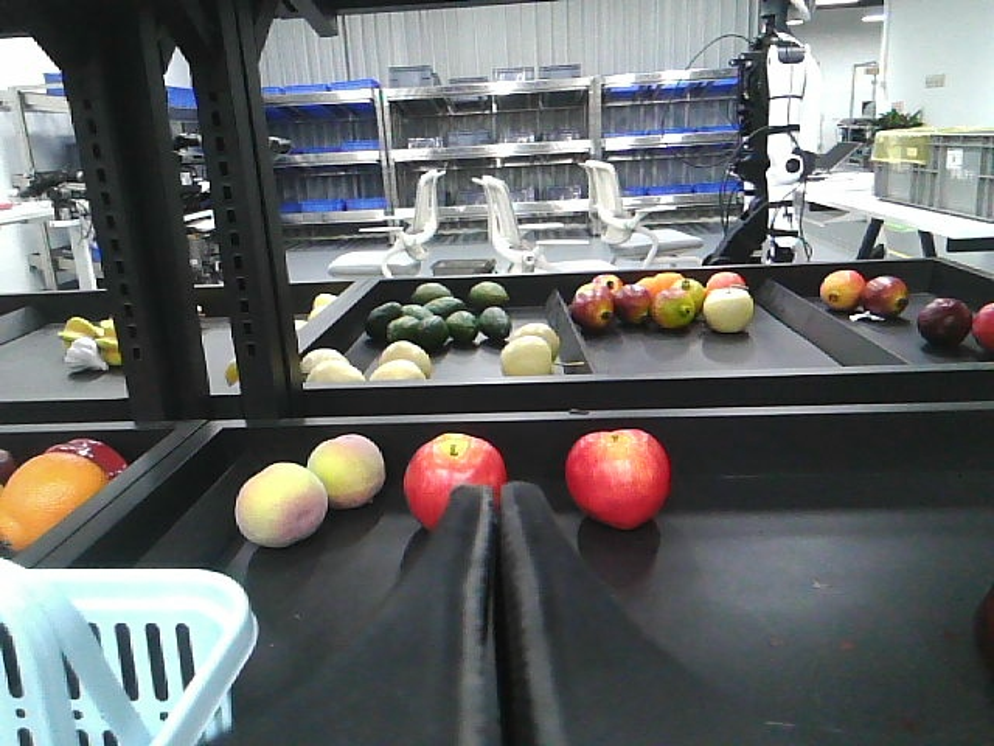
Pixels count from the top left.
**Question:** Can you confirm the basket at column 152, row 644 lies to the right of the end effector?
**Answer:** Nope

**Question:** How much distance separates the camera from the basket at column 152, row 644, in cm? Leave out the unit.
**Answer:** 41.0

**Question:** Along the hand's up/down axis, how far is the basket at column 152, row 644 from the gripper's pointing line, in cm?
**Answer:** 22.1 down

